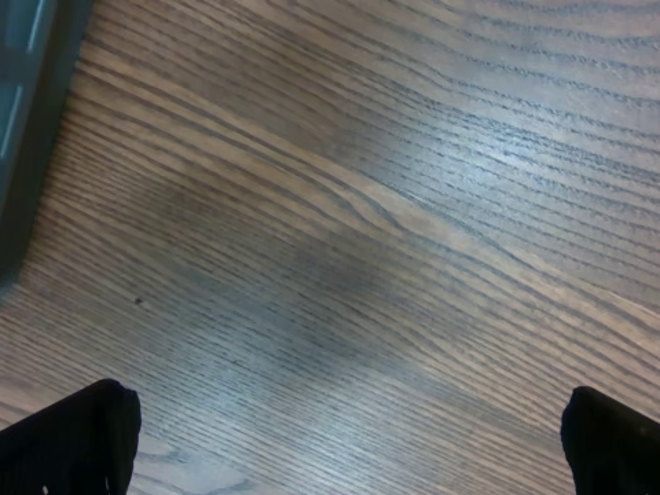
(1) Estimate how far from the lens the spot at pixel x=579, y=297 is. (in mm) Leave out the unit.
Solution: 198
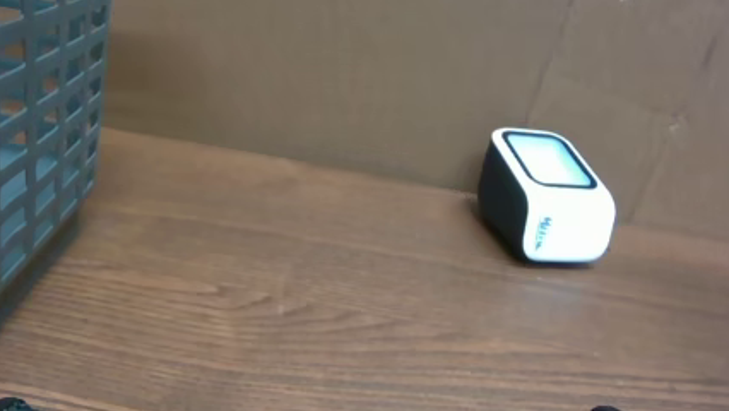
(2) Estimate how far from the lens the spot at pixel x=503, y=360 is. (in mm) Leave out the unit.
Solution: 386
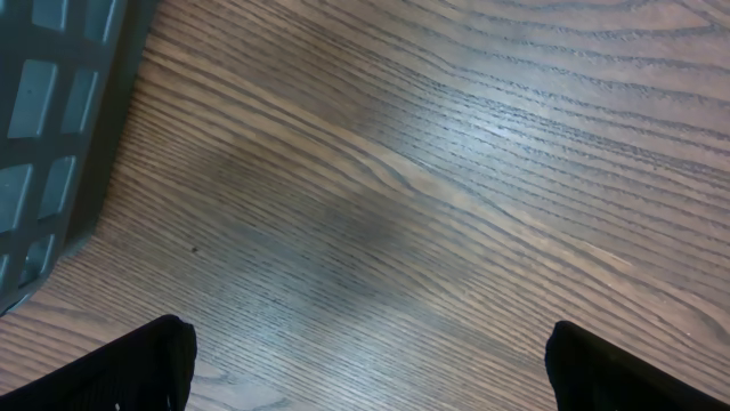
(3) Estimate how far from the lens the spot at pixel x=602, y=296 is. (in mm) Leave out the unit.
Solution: 207
